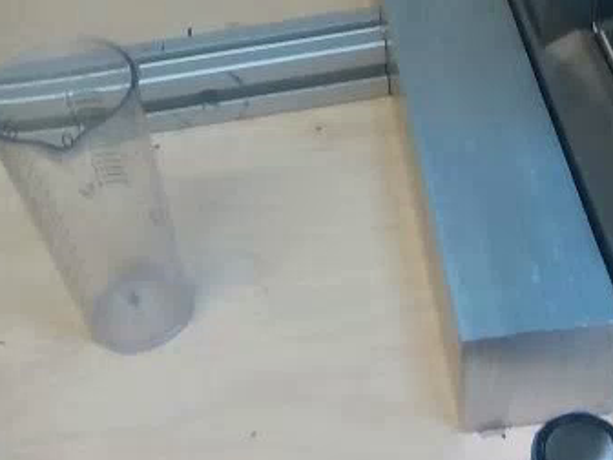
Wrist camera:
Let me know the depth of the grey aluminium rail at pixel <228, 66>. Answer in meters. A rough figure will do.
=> Roughly 0.50 m.
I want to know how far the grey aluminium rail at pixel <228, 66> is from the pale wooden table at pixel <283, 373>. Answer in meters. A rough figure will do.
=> About 0.16 m.
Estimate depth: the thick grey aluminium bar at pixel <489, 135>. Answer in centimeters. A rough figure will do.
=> The thick grey aluminium bar at pixel <489, 135> sits about 41 cm away.
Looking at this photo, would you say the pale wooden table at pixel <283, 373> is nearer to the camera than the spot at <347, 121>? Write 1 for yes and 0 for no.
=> 1
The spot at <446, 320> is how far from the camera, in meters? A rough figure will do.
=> Its depth is about 0.37 m.
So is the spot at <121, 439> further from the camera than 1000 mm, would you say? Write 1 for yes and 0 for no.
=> 0
